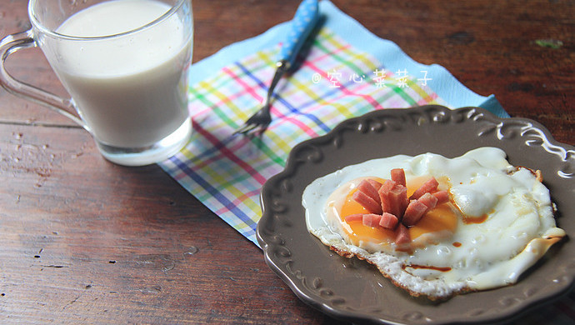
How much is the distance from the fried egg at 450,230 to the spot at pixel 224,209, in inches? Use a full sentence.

The segment joining the fried egg at 450,230 and the spot at pixel 224,209 has a length of 5.3 inches.

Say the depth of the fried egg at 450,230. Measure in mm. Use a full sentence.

The z-distance from the camera to the fried egg at 450,230 is 432 millimeters.

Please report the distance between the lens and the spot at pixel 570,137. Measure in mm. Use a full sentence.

From the viewpoint of this photo, the spot at pixel 570,137 is 515 millimeters away.

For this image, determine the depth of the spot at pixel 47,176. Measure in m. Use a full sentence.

The camera sees the spot at pixel 47,176 at a depth of 0.531 meters.

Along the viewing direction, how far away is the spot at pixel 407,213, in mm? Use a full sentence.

The z-distance from the camera to the spot at pixel 407,213 is 433 millimeters.

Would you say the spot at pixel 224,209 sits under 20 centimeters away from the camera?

Nope

